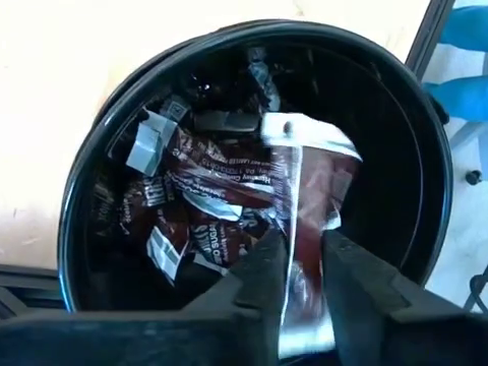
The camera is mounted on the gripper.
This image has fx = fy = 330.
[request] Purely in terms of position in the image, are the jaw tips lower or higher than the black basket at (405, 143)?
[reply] lower
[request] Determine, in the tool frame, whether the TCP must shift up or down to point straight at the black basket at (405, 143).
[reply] up
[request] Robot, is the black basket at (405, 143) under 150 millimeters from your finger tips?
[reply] yes
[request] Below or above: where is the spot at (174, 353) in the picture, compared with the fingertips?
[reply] below
